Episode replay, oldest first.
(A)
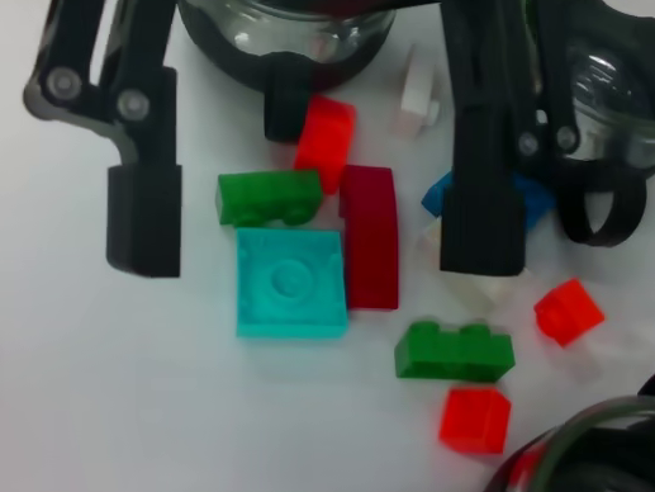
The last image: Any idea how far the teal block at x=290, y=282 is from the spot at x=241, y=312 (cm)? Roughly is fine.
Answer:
2
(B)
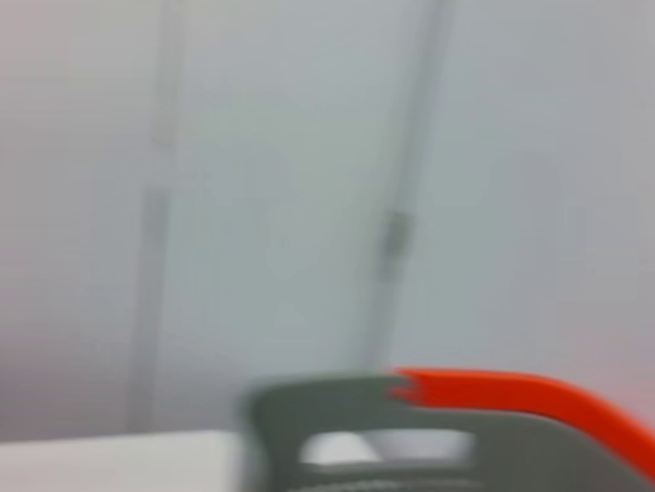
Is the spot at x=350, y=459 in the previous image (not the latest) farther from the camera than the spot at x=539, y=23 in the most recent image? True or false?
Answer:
false
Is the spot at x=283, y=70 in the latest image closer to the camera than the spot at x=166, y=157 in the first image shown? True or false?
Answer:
false
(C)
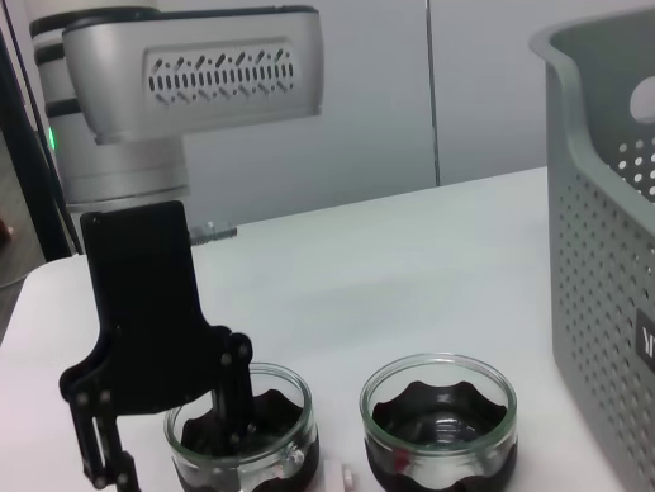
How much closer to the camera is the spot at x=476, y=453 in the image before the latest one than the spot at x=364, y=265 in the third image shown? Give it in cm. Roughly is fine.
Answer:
9
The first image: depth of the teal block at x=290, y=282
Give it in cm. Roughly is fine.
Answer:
23
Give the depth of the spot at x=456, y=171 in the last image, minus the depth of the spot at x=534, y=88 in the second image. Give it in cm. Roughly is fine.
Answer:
23
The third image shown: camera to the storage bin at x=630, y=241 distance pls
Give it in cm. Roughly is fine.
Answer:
31
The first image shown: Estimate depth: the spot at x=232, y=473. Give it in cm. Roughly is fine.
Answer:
21
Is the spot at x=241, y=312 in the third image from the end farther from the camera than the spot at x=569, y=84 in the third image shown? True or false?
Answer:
false
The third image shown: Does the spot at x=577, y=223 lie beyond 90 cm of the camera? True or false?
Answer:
false
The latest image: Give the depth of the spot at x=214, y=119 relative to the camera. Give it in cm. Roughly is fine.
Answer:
31
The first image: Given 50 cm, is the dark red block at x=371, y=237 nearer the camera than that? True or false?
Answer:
true
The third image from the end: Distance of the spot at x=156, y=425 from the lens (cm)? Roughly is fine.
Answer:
21
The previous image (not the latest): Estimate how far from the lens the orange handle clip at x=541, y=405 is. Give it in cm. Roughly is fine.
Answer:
49
